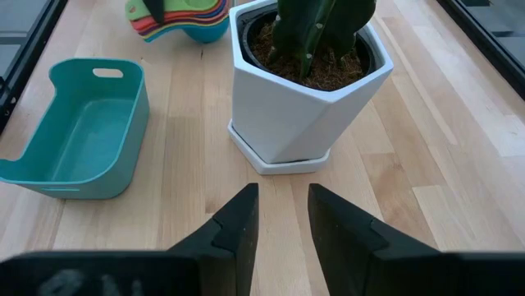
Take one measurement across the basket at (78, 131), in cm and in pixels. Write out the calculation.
True size ≈ 15.8 cm
Opposite edges: (58, 198), (95, 58)
Apparent size = √((95 − 58)² + (198 − 58)²) = 145 px
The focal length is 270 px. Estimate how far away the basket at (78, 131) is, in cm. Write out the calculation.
Depth = focal length × true size / apparent size = 270 × 15.8 / 145 = 29.4 cm
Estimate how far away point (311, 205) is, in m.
0.098
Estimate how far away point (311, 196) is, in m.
0.099
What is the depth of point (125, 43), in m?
0.408
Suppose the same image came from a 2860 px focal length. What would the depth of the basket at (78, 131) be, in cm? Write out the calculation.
Depth = focal length × true size / apparent size = 2860 × 15.8 / 145 = 311.6 cm
